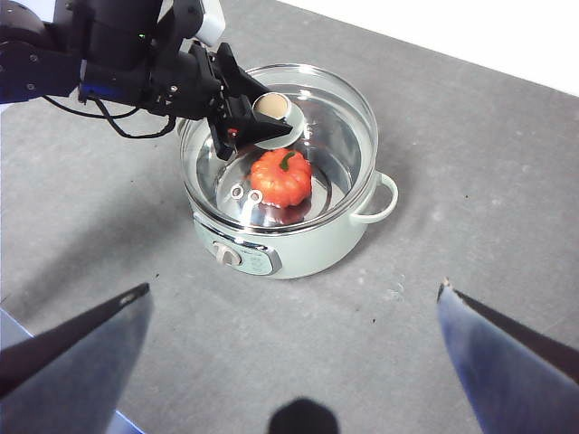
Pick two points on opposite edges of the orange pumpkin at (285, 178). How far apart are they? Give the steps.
Actual size: about 7.7 cm
Opposite edges: (251, 178), (310, 178)
Size in pixels = 310 - 251 = 59 px
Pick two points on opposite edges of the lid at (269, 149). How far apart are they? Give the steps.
Actual size: about 23.7 cm
Opposite edges: (182, 163), (376, 134)
Size in pixels = sqrt((376 - 182)^2 + (163 - 134)^2) = 196 px
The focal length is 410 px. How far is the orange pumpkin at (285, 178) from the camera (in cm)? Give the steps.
Depth = focal length * actual size / size in pixels = 410 * 7.7 / 59 = 53.5 cm
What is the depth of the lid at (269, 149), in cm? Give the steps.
Depth = focal length * actual size / size in pixels = 410 * 23.7 / 196 = 49.6 cm
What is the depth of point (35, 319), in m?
0.538
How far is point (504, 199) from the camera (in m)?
0.603
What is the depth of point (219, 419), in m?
0.466
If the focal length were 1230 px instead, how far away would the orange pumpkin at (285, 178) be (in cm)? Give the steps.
Depth = focal length * actual size / size in pixels = 1230 * 7.7 / 59 = 160.5 cm
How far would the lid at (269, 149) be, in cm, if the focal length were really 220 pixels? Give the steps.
Depth = focal length * actual size / size in pixels = 220 * 23.7 / 196 = 26.6 cm
